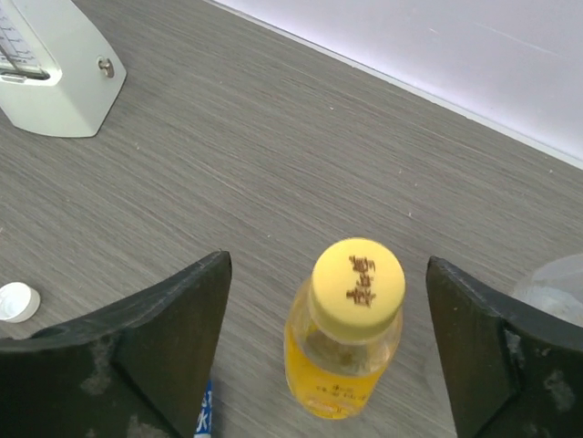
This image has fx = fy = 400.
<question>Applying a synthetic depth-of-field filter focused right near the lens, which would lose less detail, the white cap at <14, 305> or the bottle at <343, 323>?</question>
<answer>The bottle</answer>
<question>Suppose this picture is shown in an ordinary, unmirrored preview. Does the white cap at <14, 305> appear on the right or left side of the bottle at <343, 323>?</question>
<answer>Left</answer>
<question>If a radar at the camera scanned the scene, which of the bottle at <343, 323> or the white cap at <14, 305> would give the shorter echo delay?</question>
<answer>The bottle</answer>
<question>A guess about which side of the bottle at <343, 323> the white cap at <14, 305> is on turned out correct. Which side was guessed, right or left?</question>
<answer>Left</answer>
